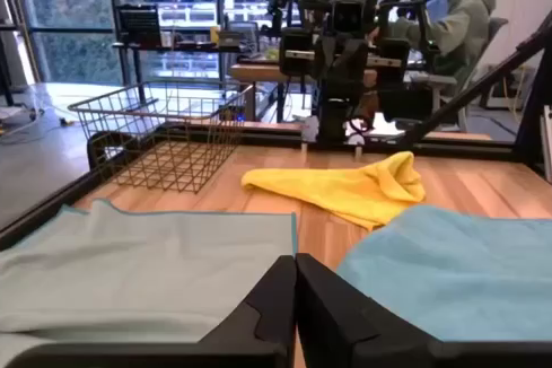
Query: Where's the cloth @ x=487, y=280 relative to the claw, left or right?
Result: Right.
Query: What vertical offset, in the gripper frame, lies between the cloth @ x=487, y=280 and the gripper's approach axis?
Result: Down 137 mm.
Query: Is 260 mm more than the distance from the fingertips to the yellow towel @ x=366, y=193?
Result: No.
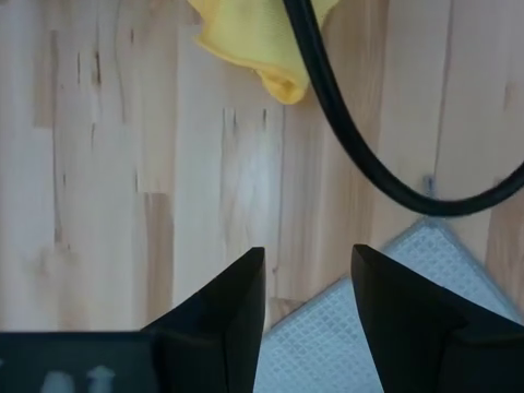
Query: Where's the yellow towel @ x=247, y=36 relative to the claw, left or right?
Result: Left.
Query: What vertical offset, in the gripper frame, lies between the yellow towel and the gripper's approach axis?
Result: Up 80 mm.
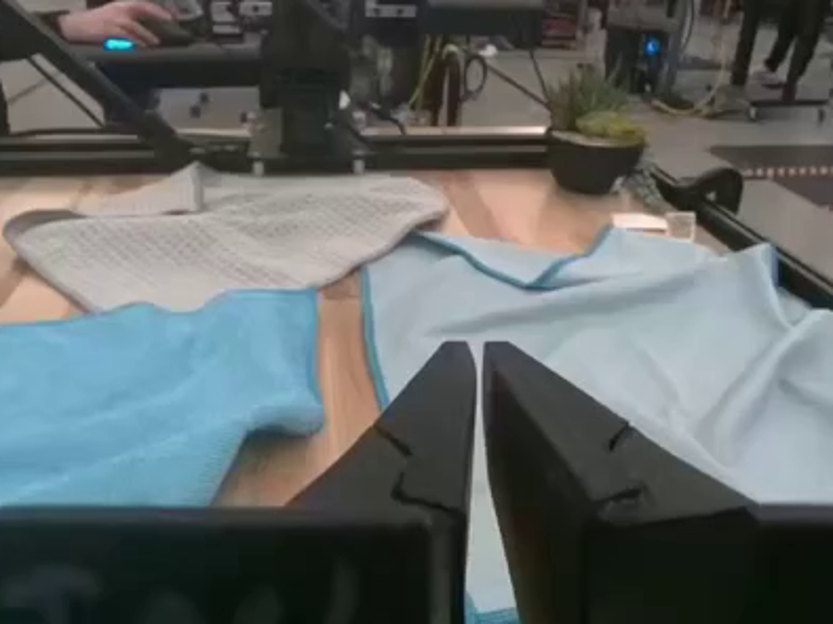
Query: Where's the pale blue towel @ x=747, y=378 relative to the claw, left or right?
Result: Right.
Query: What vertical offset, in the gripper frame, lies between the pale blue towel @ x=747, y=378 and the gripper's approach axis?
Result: Down 164 mm.
